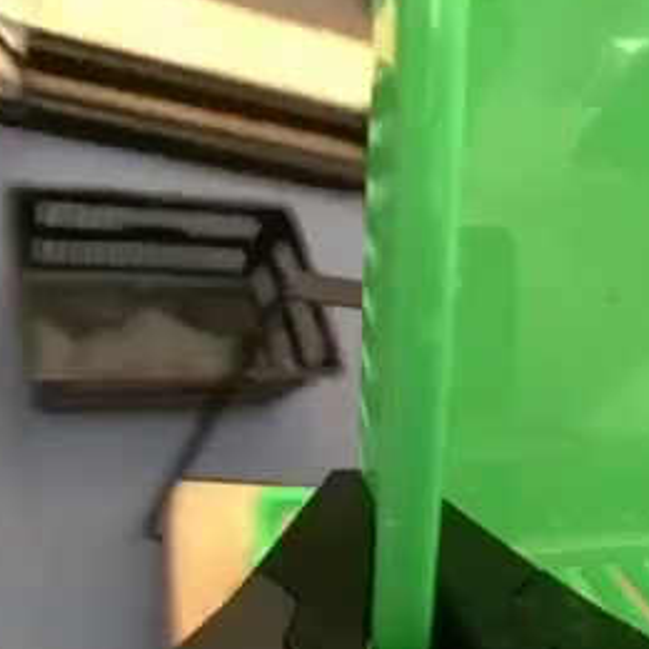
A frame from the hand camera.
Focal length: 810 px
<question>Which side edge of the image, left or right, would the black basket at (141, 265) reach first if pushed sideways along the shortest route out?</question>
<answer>Left</answer>
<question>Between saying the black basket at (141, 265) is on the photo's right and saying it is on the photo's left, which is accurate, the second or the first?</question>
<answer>The second</answer>
